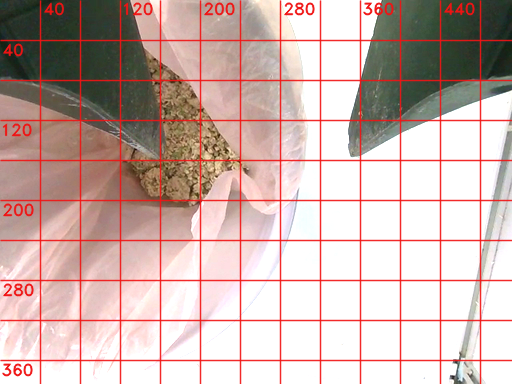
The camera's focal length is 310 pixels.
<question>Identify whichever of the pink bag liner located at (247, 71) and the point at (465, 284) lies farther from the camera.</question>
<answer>The point at (465, 284)</answer>
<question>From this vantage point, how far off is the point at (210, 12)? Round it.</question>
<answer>Around 11 centimeters</answer>
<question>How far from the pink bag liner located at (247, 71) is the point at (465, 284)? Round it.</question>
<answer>Around 43 centimeters</answer>
